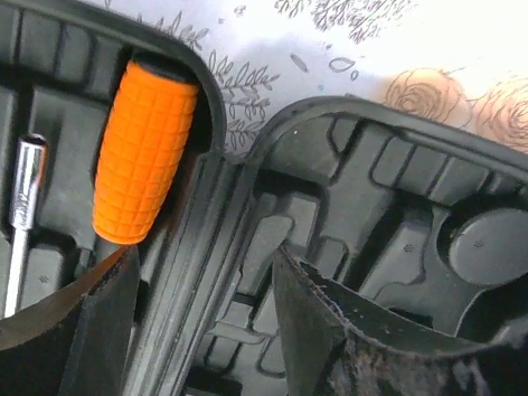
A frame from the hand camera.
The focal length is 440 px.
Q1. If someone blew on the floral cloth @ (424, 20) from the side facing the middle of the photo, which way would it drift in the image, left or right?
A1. Right

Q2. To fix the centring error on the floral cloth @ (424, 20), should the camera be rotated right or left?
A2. Right

